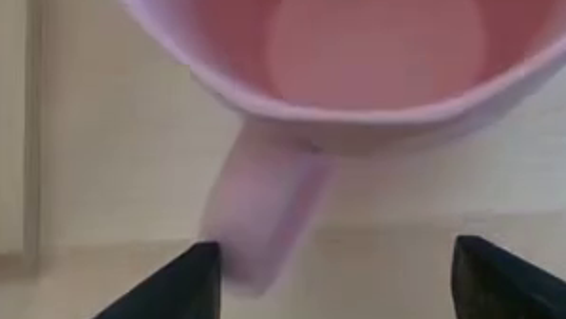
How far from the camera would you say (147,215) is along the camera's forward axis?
0.617ft

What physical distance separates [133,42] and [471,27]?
0.11m

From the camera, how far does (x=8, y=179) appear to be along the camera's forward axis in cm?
19.4

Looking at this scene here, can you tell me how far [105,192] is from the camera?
0.19 metres

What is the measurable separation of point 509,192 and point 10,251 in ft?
0.49

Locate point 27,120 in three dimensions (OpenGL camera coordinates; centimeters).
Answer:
(-8.3, 1.3, -19.7)

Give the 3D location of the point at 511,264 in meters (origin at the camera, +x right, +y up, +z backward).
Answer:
(0.035, -0.016, -0.092)

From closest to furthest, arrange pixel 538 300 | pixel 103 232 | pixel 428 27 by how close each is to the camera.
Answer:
pixel 538 300, pixel 428 27, pixel 103 232

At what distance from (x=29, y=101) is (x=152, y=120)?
1.68 inches

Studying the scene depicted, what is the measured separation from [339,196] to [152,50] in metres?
0.08

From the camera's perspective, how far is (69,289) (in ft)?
0.61

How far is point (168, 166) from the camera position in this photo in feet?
0.62

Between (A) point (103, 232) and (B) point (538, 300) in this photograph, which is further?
(A) point (103, 232)

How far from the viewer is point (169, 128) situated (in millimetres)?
192

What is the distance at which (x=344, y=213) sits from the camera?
0.586 ft

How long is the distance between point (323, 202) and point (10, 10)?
124 millimetres

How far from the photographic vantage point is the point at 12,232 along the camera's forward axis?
189 millimetres

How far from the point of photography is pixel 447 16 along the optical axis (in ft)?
0.54

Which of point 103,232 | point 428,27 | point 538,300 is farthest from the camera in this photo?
point 103,232

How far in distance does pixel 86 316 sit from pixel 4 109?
73mm

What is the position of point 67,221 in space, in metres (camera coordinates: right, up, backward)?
(-0.068, -0.019, -0.192)

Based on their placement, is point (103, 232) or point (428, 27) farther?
point (103, 232)

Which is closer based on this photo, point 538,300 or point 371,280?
point 538,300
